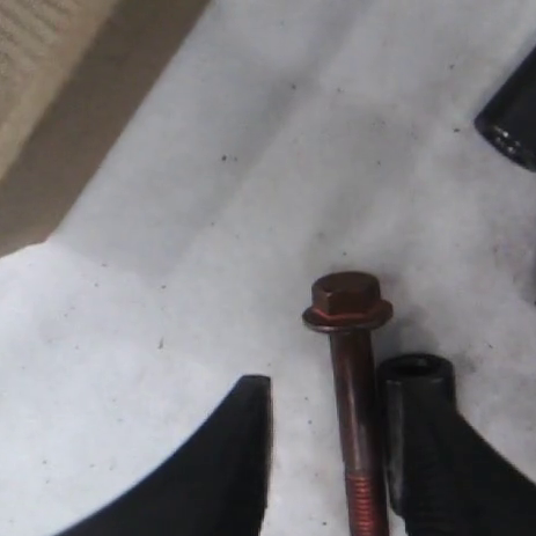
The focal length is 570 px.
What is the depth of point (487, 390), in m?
0.140
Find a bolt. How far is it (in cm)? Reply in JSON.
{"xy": [349, 307], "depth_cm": 12.3}
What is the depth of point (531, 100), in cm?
11.3
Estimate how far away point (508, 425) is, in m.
0.141
